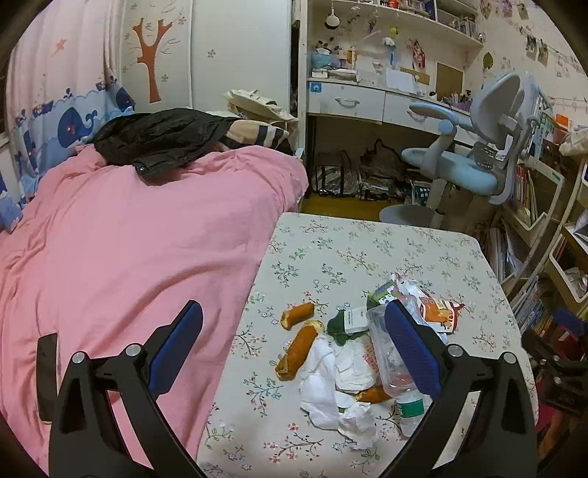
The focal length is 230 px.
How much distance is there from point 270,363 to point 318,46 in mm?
1788

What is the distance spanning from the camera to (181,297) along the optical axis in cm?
25.8

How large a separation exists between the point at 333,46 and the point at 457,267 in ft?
5.42

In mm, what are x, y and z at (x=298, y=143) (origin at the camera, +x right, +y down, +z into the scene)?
(30, -502, 1116)

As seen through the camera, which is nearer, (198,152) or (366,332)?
(366,332)

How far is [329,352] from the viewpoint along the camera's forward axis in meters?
0.20

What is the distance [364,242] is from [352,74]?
103.6 centimetres

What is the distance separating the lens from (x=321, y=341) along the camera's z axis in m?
0.22

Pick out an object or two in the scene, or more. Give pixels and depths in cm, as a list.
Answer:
- pink bed [128, 239]: 31.5 cm
- worktop [367, 242]: 44.9 cm

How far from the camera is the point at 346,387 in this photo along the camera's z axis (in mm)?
207

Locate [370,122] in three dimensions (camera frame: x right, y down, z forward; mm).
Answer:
(431, -641, 1076)

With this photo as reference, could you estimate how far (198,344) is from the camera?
232mm

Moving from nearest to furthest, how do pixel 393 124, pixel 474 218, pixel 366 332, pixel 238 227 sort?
pixel 366 332, pixel 238 227, pixel 474 218, pixel 393 124

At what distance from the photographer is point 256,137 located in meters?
0.73

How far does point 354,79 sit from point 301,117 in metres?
0.37

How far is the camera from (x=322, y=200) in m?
1.53

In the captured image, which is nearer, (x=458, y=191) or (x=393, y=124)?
(x=458, y=191)

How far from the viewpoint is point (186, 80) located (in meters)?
0.97
